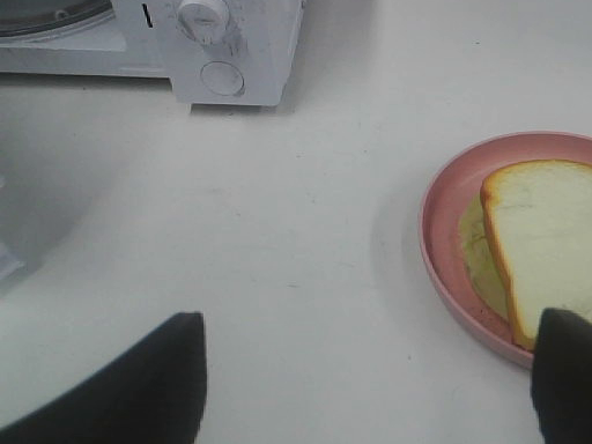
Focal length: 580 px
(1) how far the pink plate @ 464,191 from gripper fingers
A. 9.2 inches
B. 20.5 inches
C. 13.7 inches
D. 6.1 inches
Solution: C
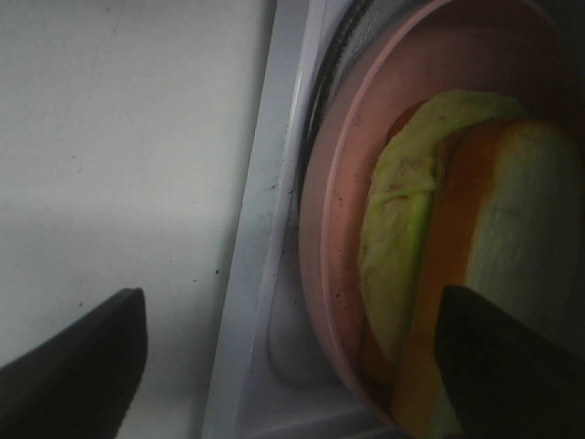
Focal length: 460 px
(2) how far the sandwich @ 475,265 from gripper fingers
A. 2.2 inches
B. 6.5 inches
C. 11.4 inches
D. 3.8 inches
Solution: D
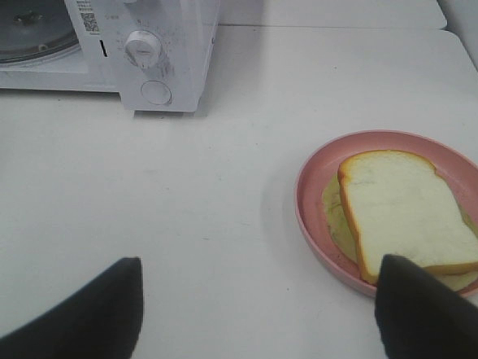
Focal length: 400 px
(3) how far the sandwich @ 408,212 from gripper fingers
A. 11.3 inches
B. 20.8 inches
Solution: A
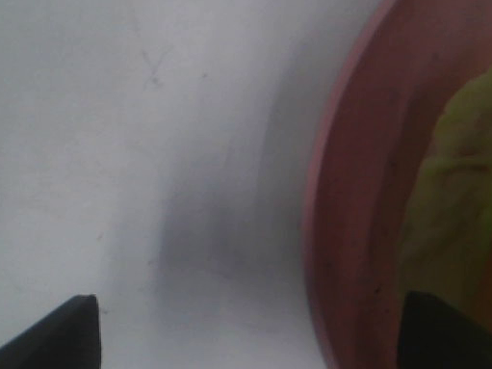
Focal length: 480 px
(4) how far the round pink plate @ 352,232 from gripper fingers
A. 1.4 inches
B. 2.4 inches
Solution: B
